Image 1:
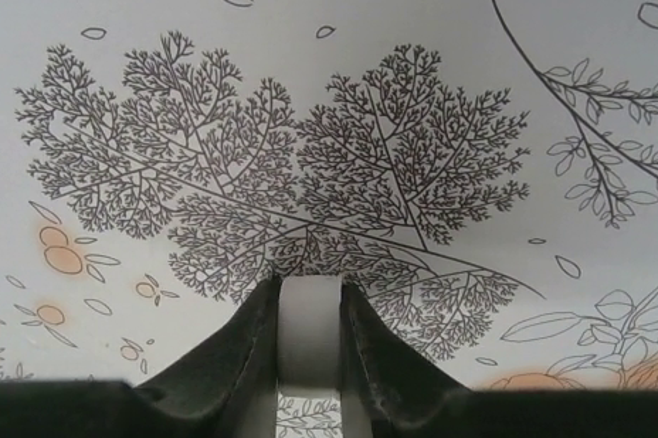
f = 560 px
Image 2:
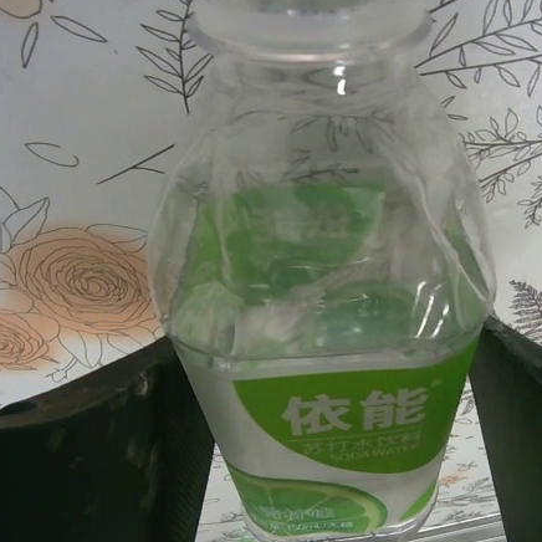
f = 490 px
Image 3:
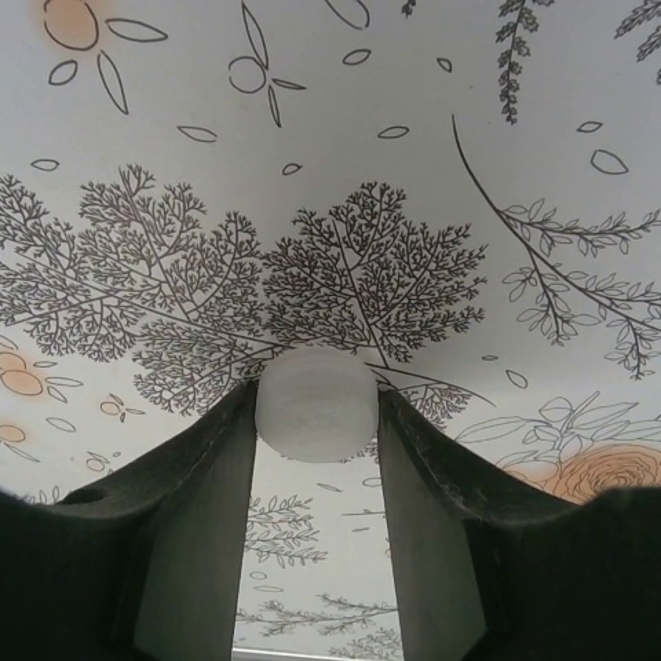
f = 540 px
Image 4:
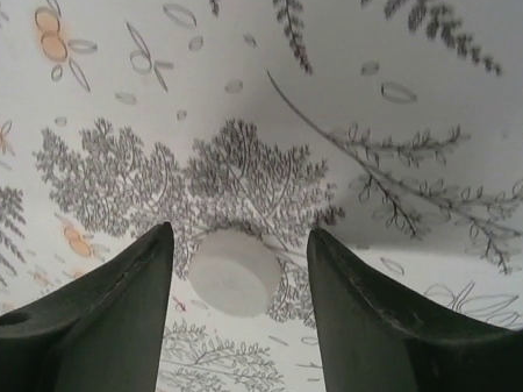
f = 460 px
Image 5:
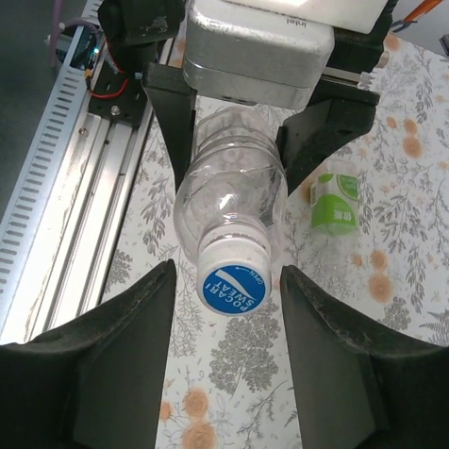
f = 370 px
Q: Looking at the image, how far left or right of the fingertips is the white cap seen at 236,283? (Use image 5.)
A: 3 millimetres right, roughly.
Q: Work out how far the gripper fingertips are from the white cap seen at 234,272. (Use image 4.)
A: Close to 23 millimetres.
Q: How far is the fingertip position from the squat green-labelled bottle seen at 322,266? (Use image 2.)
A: My estimate: 68 millimetres.
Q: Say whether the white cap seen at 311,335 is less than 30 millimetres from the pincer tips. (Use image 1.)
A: Yes
